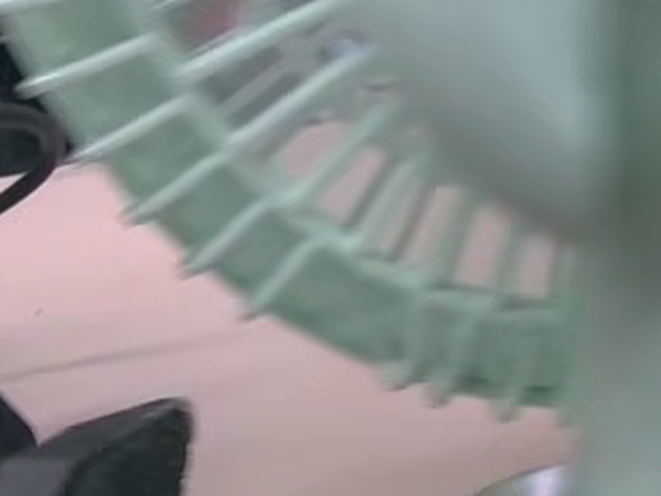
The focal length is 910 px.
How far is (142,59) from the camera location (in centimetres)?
10.3

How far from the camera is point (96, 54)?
101 millimetres

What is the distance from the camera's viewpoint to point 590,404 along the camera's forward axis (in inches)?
3.44

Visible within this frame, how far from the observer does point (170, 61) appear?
0.10 m

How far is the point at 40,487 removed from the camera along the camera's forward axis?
7.2 centimetres

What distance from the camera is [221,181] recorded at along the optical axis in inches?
4.18

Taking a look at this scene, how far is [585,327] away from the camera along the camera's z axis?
0.275ft

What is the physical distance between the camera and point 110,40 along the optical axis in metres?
0.10
